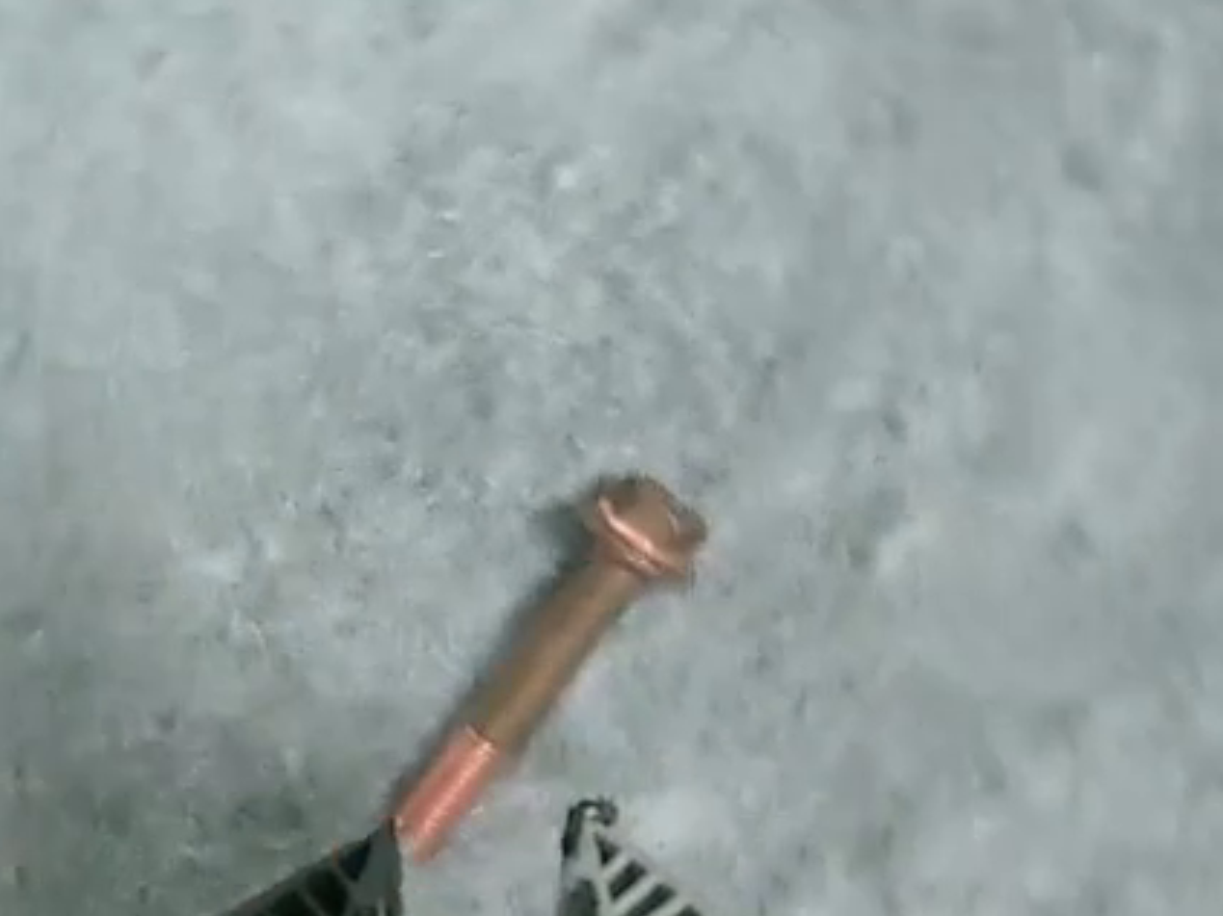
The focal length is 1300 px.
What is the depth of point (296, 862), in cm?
22.5
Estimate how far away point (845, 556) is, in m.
0.189
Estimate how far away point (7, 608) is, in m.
0.244
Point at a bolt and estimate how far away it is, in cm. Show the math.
Position in the image: (547, 657)
Edge pixels: (387, 806), (675, 494)
Size in the image = √((675 − 387)² + (806 − 494)²) = 425 px
Actual size ≈ 7.0 cm
Distance from the camera = focal length × actual size ÷ size in the image = 1300 × 7.0 ÷ 425 = 21.4 cm
